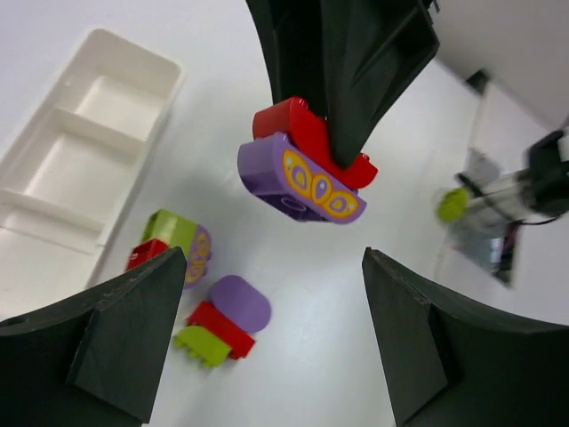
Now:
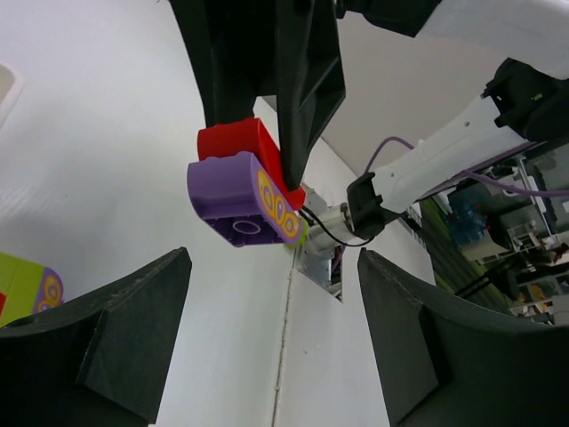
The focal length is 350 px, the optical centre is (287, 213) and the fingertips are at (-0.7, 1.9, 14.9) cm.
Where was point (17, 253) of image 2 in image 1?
[184, 212]
